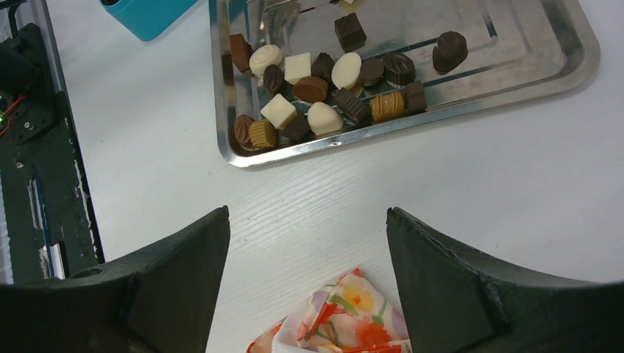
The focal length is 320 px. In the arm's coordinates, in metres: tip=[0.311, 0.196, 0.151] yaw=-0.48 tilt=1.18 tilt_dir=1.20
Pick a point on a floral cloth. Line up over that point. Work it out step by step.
Floral cloth: pixel (347, 321)
Spot straight below the gripper: (348, 239)
Offset right in the image ≈ -0.001 m
Offset up in the image ≈ -0.066 m
Image right, in the arm's axes = (cos(yaw), sin(yaw)) = (cos(-0.48), sin(-0.48)) = (0.887, -0.462)
Image up, in the arm's axes = (-sin(yaw), cos(yaw)) = (0.462, 0.887)
Move = offset right × image right + offset up × image up = -0.001 × (0.887, -0.462) + (-0.066) × (0.462, 0.887) = (-0.031, -0.058) m
Target = tip + move = (0.311, 0.196) + (-0.031, -0.058) = (0.280, 0.138) m
Distance to move = √((-0.031)² + (-0.058)²) = 0.066 m
Already lined up (within 0.02 m)? 0.066 ≥ 0.02, so no
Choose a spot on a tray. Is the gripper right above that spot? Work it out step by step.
Tray: pixel (533, 48)
Spot straight below the gripper: (348, 239)
Offset right in the image ≈ 0.172 m
Offset up in the image ≈ 0.164 m
Image right, in the arm's axes = (cos(yaw), sin(yaw)) = (cos(-0.48), sin(-0.48)) = (0.887, -0.462)
Image up, in the arm's axes = (-sin(yaw), cos(yaw)) = (0.462, 0.887)
Move = offset right × image right + offset up × image up = 0.172 × (0.887, -0.462) + 0.164 × (0.462, 0.887) = (0.228, 0.066) m
Target = tip + move = (0.311, 0.196) + (0.228, 0.066) = (0.539, 0.262) m
Distance to move = √(0.228² + 0.066²) = 0.237 m
Lined up (within 0.02 m)? 0.237 ≥ 0.02, so no
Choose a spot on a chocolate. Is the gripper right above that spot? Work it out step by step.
Chocolate: pixel (349, 31)
Spot straight below the gripper: (348, 239)
Offset right in the image ≈ 0.011 m
Offset up in the image ≈ 0.203 m
Image right, in the arm's axes = (cos(yaw), sin(yaw)) = (cos(-0.48), sin(-0.48)) = (0.887, -0.462)
Image up, in the arm's axes = (-sin(yaw), cos(yaw)) = (0.462, 0.887)
Move = offset right × image right + offset up × image up = 0.011 × (0.887, -0.462) + 0.203 × (0.462, 0.887) = (0.104, 0.175) m
Target = tip + move = (0.311, 0.196) + (0.104, 0.175) = (0.415, 0.371) m
Distance to move = √(0.104² + 0.175²) = 0.204 m
Lined up (within 0.02 m)? 0.204 ≥ 0.02, so no
